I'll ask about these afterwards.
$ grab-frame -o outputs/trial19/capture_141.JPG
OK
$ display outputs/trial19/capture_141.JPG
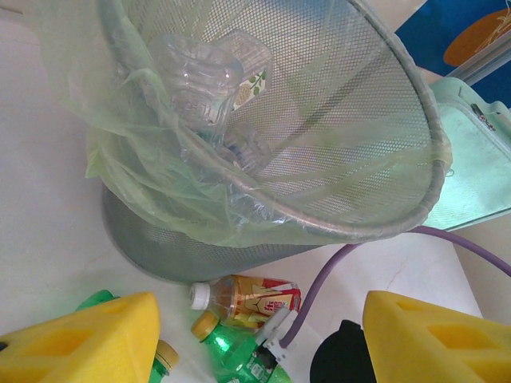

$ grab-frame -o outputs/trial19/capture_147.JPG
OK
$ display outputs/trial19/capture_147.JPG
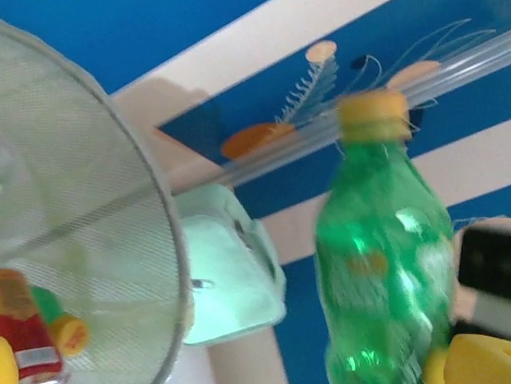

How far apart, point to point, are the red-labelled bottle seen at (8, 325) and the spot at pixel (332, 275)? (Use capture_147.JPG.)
Approximately 20.8 cm
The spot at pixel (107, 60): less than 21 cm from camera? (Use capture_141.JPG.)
Yes
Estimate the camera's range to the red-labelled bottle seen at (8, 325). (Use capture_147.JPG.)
Approximately 25.9 cm
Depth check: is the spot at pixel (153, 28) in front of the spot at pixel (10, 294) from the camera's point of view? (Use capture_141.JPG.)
Yes
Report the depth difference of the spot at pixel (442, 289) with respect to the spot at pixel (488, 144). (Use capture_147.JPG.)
Approximately -61.9 cm
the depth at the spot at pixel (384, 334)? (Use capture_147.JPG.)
Approximately 19.0 cm
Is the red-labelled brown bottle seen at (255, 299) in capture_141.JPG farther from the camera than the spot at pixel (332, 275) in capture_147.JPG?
Yes
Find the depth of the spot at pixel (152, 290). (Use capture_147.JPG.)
Approximately 34.8 cm
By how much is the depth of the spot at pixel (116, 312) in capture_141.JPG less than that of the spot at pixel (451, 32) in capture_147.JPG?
67.4 cm
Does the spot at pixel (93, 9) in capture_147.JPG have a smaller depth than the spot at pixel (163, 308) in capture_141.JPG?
No
